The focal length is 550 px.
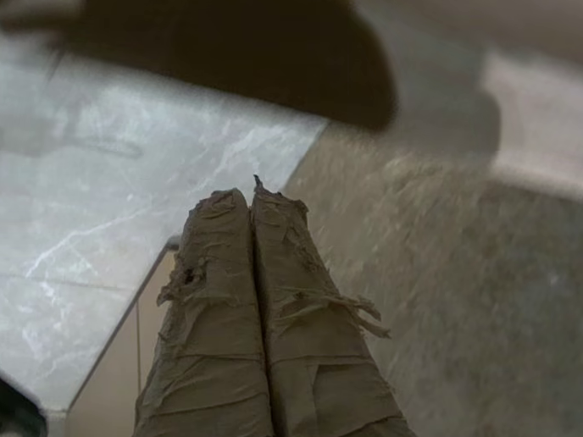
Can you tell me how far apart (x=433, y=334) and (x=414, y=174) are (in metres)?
0.172

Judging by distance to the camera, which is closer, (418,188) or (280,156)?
(418,188)

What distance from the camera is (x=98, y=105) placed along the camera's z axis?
663 mm

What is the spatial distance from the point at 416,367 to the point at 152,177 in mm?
441

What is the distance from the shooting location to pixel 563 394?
0.419m

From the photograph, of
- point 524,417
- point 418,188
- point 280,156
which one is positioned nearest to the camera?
point 524,417

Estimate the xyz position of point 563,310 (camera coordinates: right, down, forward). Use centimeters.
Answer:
(19.5, 6.8, 43.2)

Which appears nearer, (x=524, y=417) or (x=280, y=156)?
(x=524, y=417)

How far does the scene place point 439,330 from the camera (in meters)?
0.542

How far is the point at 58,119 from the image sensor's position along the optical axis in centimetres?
65.4

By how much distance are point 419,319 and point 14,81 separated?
1.705 feet

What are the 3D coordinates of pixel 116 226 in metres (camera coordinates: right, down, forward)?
(-0.277, 0.012, 0.833)

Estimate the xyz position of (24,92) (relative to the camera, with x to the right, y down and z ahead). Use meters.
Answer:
(-0.317, -0.151, 0.613)

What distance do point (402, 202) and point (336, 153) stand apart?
164mm

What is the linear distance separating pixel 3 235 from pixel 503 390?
70.6 cm

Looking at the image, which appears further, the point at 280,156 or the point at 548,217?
the point at 280,156

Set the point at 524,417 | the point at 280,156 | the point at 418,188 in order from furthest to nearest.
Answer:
the point at 280,156 > the point at 418,188 > the point at 524,417

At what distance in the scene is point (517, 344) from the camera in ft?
1.512

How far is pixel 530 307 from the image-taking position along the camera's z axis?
45.8 cm

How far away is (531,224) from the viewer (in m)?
0.471

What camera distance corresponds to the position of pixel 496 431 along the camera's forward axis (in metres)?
0.465

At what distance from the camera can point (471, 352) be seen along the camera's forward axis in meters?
0.502

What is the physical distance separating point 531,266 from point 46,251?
695 millimetres
